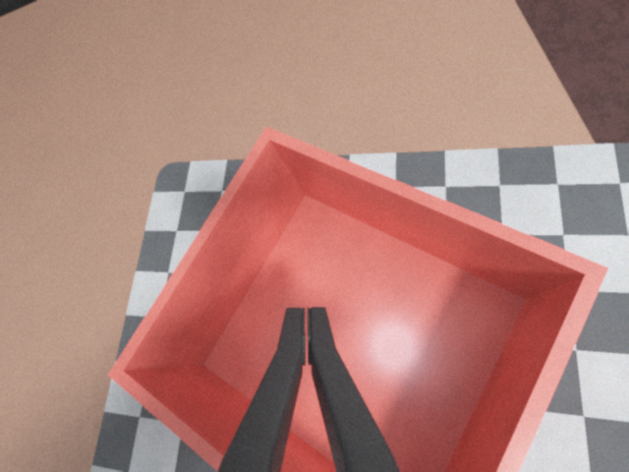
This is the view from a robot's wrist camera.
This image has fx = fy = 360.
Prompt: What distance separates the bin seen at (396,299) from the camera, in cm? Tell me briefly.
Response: Somewhere near 25.4 cm.

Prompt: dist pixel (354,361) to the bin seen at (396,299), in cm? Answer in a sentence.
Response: I get 5.1 cm.

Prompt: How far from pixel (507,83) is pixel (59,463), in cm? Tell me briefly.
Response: 45.5 cm or so.

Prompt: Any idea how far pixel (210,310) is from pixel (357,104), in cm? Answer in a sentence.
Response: They're about 20.5 cm apart.

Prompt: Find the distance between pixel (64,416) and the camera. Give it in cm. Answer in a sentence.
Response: It's about 29.0 cm away.

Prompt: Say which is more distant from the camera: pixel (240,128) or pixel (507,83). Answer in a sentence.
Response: The more distant is pixel (240,128).

